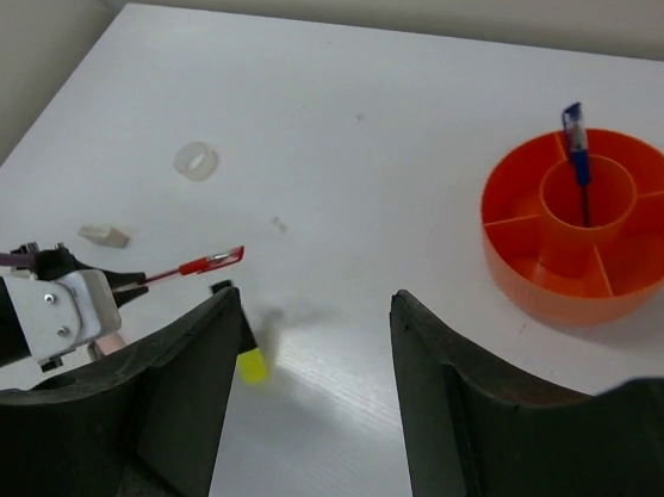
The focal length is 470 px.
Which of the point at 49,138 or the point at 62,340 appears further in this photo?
the point at 49,138

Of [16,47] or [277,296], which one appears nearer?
[277,296]

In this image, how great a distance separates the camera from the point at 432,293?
45.8 centimetres

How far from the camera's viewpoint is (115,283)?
386 mm

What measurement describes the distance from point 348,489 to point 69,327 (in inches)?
10.70

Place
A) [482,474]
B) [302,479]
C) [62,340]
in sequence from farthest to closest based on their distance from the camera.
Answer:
[302,479], [62,340], [482,474]

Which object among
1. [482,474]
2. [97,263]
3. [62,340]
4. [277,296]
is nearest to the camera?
[482,474]

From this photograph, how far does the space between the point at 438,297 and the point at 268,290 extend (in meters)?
0.182

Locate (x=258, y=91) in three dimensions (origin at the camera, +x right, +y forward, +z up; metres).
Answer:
(-0.104, 0.652, 0.221)

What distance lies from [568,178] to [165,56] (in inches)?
25.91

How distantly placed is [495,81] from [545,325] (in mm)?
290

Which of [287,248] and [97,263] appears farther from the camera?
[97,263]

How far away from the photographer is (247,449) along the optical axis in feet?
1.476

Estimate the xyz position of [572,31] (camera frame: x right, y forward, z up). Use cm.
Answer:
(26.8, 51.1, 24.2)

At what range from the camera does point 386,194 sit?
51.9 cm

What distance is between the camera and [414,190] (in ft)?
1.679

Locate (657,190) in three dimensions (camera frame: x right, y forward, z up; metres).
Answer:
(0.258, 0.366, 0.046)

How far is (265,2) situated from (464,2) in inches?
12.46

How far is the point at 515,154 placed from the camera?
0.390 m

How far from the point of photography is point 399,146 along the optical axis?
0.541m

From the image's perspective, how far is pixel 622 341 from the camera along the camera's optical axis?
1.281ft

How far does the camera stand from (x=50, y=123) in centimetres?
77.5

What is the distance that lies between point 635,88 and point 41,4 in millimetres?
913
